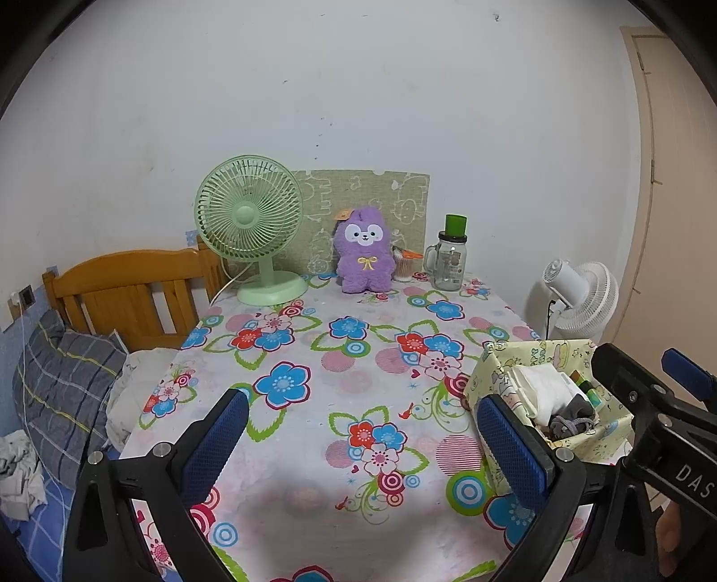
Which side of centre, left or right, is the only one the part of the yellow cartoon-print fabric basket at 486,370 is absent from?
Left
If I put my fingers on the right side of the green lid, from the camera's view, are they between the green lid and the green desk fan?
No
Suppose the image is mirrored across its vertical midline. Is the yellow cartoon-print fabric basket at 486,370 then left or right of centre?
Left
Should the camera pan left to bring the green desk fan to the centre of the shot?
Yes
